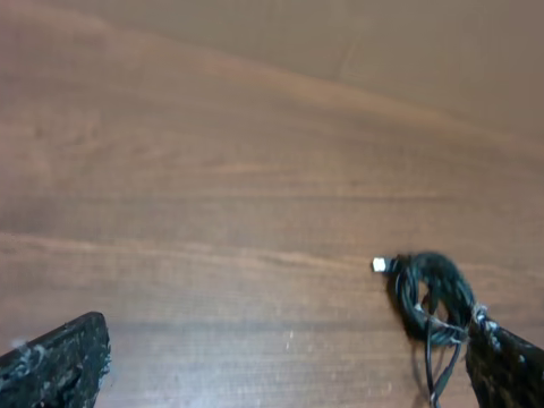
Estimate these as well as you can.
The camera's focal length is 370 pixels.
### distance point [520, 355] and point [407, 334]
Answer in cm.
31.2

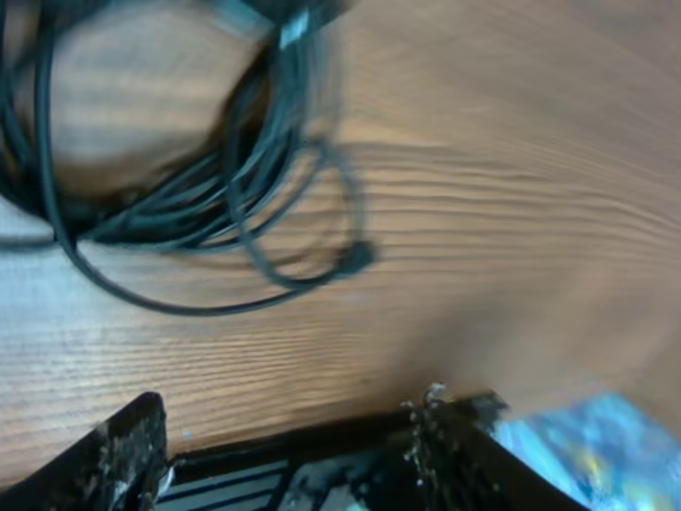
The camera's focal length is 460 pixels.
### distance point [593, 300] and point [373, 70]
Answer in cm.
37.4

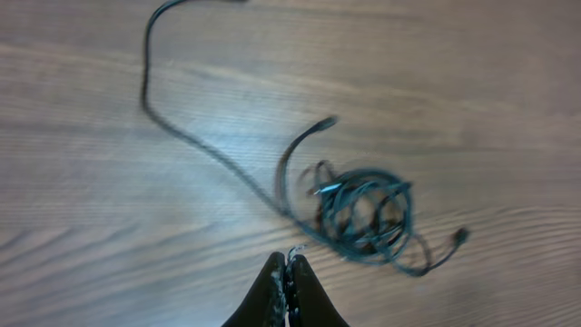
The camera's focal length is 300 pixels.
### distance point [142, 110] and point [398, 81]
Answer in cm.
31.9

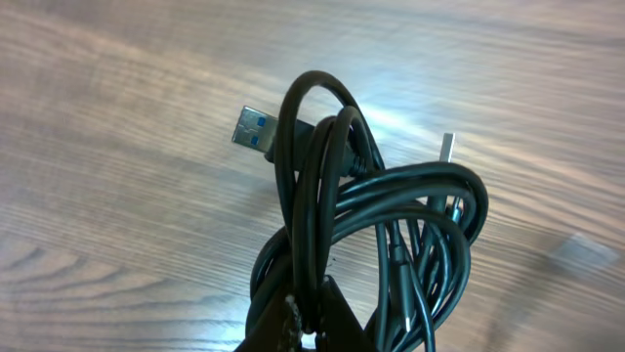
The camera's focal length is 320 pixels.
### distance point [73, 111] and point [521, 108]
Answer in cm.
33.0

